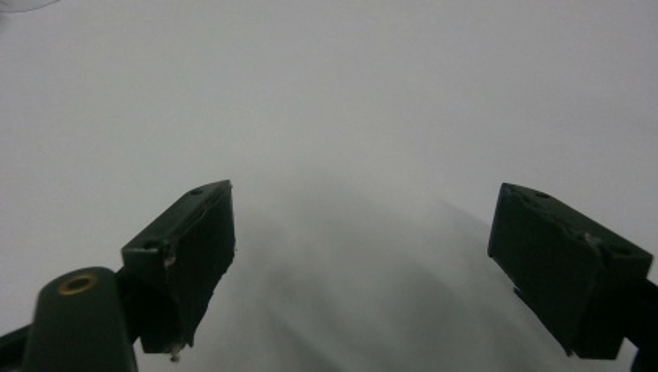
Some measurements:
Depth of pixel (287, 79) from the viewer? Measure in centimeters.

20.1 centimeters

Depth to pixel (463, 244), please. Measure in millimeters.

139 millimeters

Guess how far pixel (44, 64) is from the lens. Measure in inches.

8.4 inches

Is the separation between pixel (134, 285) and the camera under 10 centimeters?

yep

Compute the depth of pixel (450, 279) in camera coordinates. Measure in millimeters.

130 millimeters

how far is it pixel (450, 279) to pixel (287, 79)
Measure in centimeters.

14.2 centimeters

